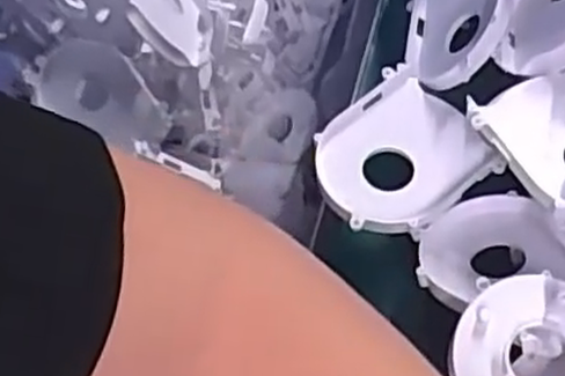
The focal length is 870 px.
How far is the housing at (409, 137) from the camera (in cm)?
39.4
